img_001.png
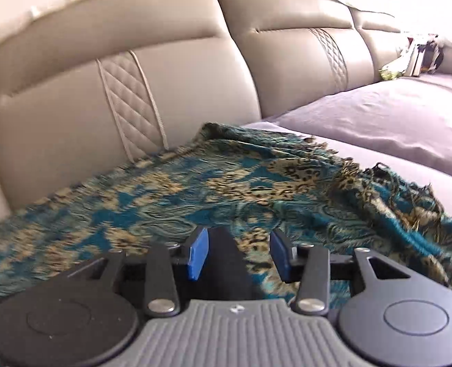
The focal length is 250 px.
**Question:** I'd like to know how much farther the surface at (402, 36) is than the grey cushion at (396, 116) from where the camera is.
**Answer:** 23.1 in

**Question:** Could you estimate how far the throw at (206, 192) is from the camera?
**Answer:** 11.7 in

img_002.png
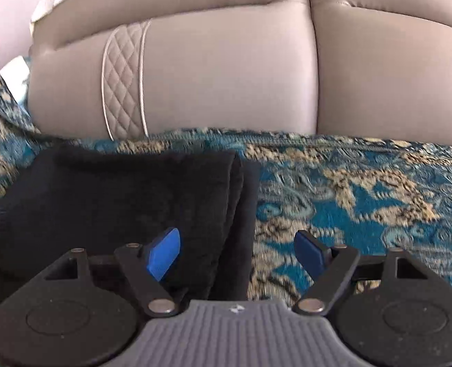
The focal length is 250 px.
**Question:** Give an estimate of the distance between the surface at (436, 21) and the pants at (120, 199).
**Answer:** 22.0 in

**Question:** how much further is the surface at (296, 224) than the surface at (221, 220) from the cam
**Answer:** 1.1 in

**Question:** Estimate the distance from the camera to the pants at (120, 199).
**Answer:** 8.6 in

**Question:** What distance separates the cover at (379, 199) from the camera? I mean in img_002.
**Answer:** 8.5 in

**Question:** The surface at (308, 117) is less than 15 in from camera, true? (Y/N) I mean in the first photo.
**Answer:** N

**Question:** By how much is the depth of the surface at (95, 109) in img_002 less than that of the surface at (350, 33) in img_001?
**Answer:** 15.4 in

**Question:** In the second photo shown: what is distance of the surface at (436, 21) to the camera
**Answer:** 10.6 in

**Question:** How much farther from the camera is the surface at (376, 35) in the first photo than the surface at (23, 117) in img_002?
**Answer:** 18.6 in

